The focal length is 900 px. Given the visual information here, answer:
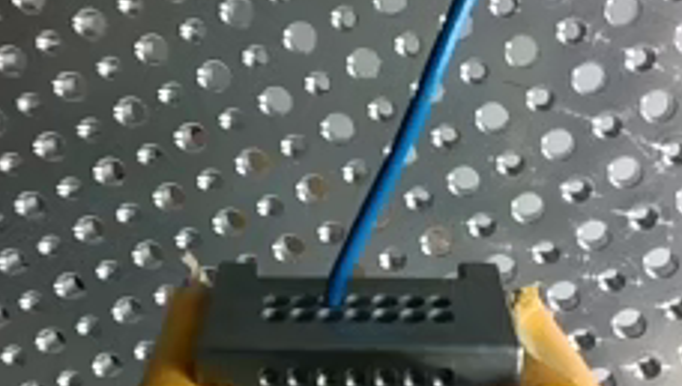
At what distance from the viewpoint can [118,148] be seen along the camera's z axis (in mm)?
275

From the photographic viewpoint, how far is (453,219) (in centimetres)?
26.4

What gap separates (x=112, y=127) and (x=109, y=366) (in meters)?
0.08

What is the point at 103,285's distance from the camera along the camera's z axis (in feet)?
0.93

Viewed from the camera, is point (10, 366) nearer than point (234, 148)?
No

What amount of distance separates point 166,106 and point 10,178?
56mm

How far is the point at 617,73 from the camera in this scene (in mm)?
249

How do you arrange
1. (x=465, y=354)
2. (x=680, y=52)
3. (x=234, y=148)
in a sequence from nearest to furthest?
(x=465, y=354), (x=680, y=52), (x=234, y=148)

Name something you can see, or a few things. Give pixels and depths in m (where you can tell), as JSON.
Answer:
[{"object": "blue cable", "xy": [432, 91]}, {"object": "grey connector", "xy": [351, 333], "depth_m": 0.121}]

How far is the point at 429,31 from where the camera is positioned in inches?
9.99

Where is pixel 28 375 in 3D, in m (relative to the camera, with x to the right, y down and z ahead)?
(-0.102, 0.059, 0.294)

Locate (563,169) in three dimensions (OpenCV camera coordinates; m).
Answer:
(0.064, -0.007, 0.256)

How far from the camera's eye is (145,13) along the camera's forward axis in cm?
26.5

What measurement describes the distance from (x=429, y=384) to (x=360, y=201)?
5.83 inches

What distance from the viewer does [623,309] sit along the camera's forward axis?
26.2 cm

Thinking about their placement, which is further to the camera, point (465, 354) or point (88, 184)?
point (88, 184)

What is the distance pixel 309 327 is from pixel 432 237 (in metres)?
0.15

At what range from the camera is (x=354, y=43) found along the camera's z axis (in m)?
0.26
